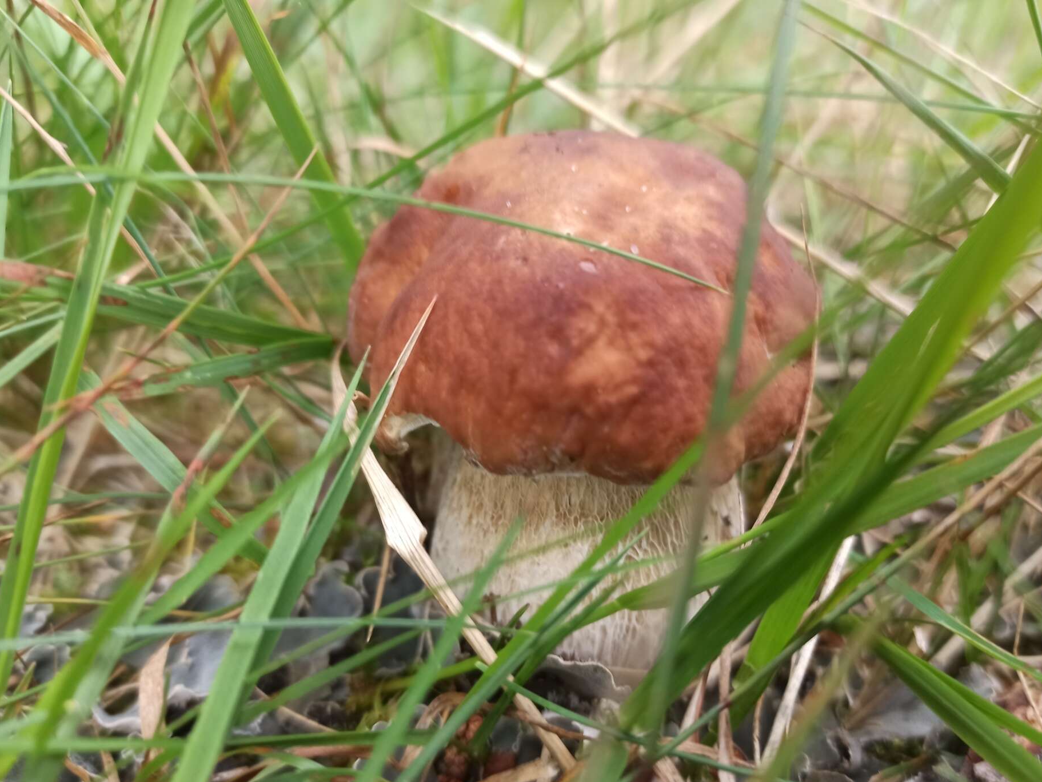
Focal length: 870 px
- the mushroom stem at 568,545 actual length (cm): 5
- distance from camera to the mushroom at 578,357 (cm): 12
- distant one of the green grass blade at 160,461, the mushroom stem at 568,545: mushroom stem
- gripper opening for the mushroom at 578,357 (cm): 7
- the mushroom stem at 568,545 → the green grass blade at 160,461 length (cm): 7
